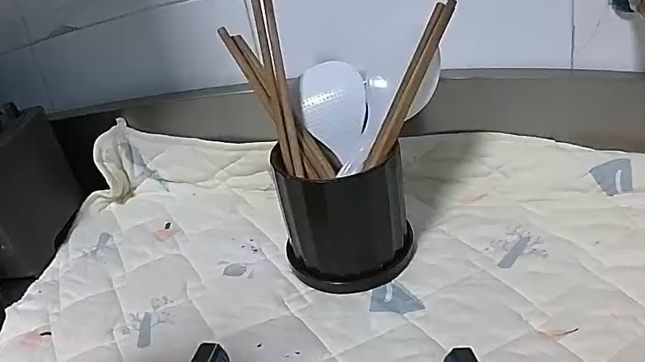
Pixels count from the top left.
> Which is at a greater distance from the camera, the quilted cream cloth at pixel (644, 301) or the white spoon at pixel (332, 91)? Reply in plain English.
That's the white spoon.
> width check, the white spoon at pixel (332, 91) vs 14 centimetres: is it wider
No
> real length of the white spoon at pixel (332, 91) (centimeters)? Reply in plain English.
Around 9 centimetres long.
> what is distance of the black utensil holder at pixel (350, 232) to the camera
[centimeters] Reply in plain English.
It's about 38 centimetres away.
